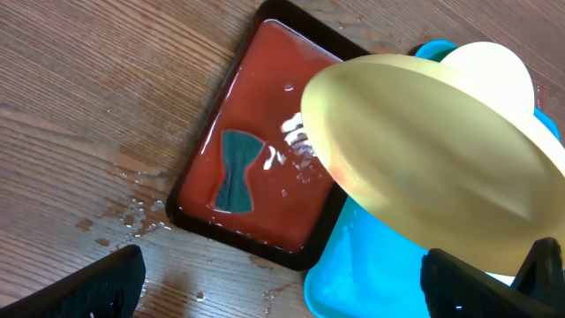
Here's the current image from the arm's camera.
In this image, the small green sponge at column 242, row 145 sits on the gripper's left.
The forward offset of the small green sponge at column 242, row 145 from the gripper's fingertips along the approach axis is two hundred forty-seven millimetres.
